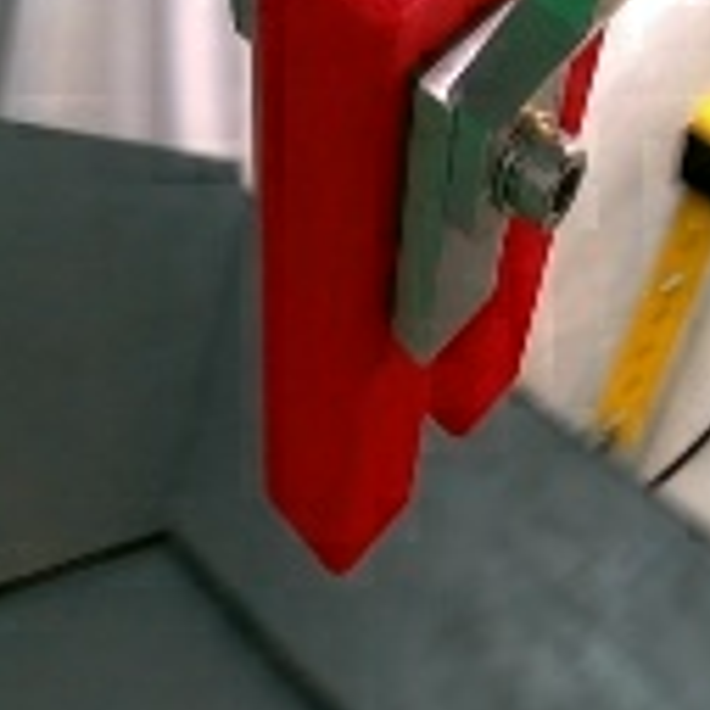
Is the camera closer to the surface at <181, 645> than to the surface at <623, 405>? (yes/no)
Answer:
yes
Can you measure the surface at <438, 662> to the surface at <181, 645>? A rough figure will do.
Answer:
151 millimetres
Under 210 millimetres from the camera, the surface at <293, 92>? (yes/no)
Answer:
yes
How far off is the surface at <438, 483> from whoever took this picture? A rough figure will do.
Answer:
561 millimetres
Depth comparison between the surface at <438, 662> and the surface at <366, 366>: which is farther?
Answer:
the surface at <438, 662>
